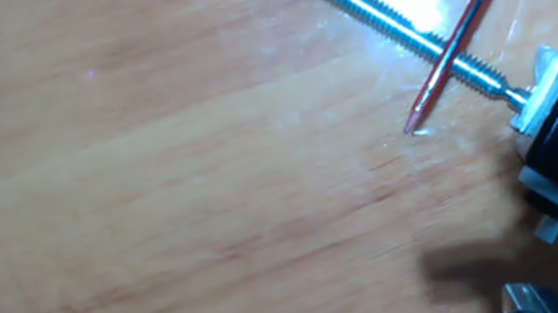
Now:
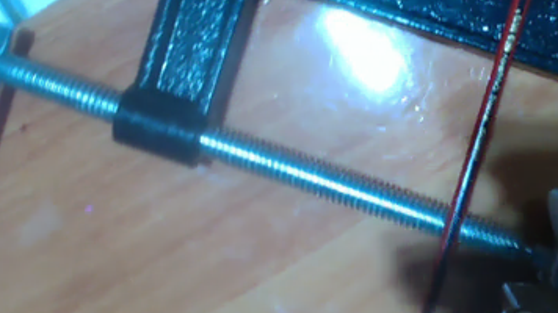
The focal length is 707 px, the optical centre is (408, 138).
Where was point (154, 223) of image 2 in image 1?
[196, 9]
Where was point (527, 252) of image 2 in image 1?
[507, 93]
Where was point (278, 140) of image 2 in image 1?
out of view
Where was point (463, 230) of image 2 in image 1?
[456, 62]
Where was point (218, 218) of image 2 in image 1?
[251, 16]
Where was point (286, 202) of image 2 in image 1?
[311, 14]
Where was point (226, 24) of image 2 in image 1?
out of view
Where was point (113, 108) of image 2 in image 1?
out of view
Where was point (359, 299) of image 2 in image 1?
[357, 111]
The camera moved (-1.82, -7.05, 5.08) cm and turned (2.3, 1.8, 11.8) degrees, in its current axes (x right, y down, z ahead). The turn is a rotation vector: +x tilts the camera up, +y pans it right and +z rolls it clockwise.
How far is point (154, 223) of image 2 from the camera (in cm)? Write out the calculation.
In image 1: (196, 9)
Lens distortion: small
With the camera's turn undone = (196, 9) rotated by (-2.3, -1.8, -11.8) degrees = (154, 85)
Parallax in y = 85 - 223 = -138 px
Pixels from centre = 85 - 138 = -53 px
Depth = (focal length * move down - pixels from centre * move ahead) / parallax = (707 * (-7.05) - (-53) * 5.08) / (-138) = (-4984.35 - (-269.24)) / (-138) = -4715.11 / (-138) = 34.2 cm
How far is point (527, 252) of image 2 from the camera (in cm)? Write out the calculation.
In image 1: (507, 93)
Lens distortion: small
With the camera's turn undone = (507, 93) rotated by (-2.3, -1.8, -11.8) degrees = (476, 104)
Parallax in y = 104 - 252 = -148 px
Pixels from centre = 104 - 138 = -34 px
Depth = (focal length * move down - pixels from centre * move ahead) / parallax = (707 * (-7.05) - (-34) * 5.08) / (-148) = (-4984.35 - (-172.72)) / (-148) = -4811.63 / (-148) = 32.5 cm
